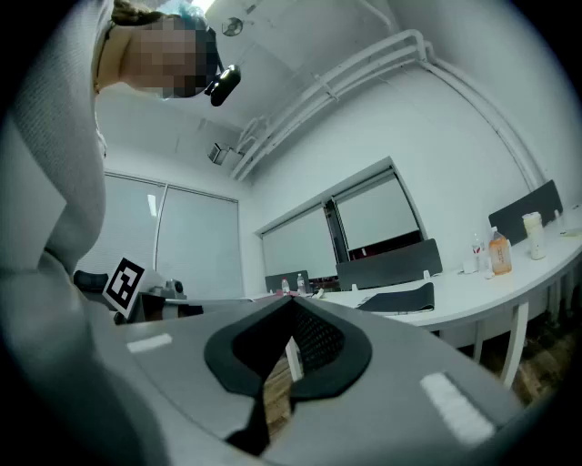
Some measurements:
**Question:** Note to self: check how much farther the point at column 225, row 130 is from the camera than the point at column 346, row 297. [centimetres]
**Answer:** 151

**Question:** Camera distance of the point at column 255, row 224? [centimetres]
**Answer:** 226

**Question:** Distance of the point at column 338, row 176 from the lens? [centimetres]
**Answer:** 130

